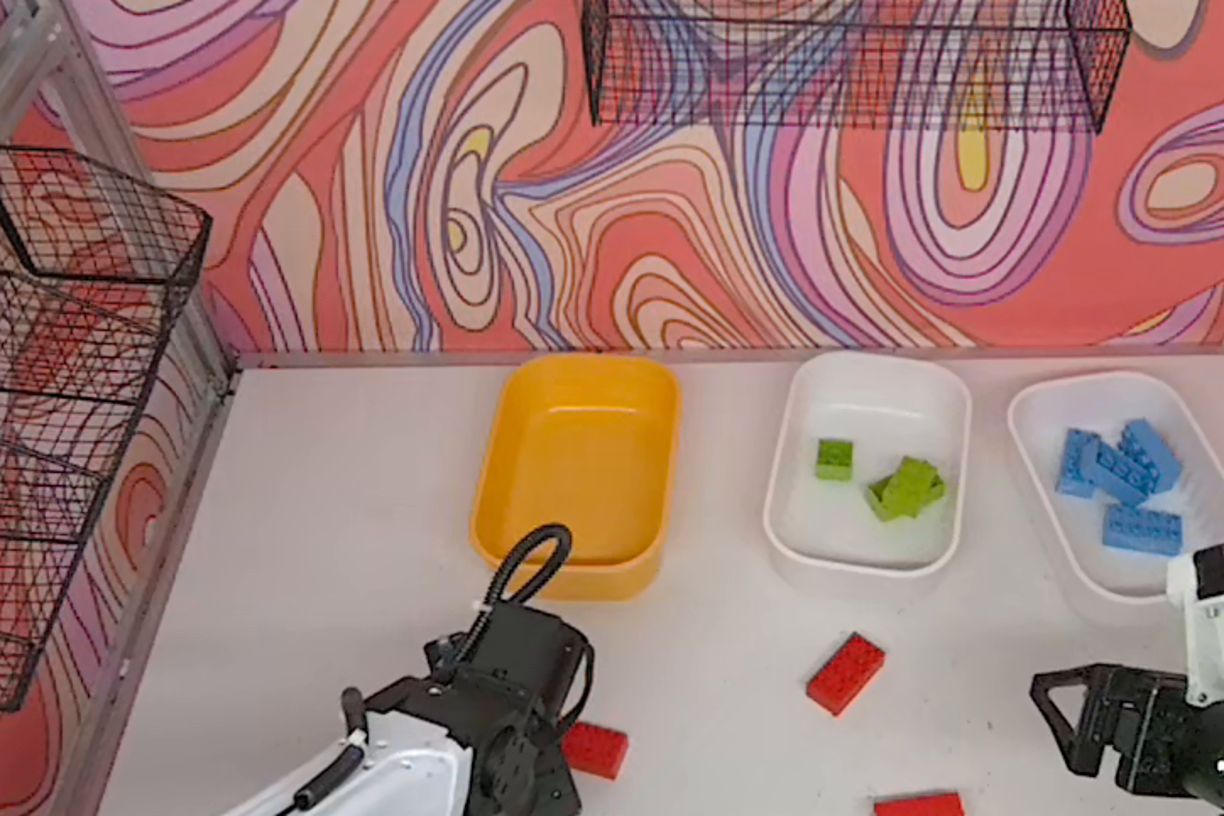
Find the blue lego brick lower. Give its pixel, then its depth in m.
(1133, 473), 1.116 m
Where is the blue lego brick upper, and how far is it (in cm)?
(1086, 463), 111.4 cm
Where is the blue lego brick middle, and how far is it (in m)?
(1136, 531), 1.085 m
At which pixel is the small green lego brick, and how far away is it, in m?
(917, 485), 1.089 m
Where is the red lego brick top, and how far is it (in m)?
(837, 686), 0.990 m
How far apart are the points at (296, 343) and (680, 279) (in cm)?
40.5
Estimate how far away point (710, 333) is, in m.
1.28
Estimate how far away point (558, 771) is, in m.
0.83
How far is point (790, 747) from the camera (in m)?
0.97
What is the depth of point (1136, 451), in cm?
113.8
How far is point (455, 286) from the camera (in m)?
1.22
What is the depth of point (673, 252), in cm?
119.8
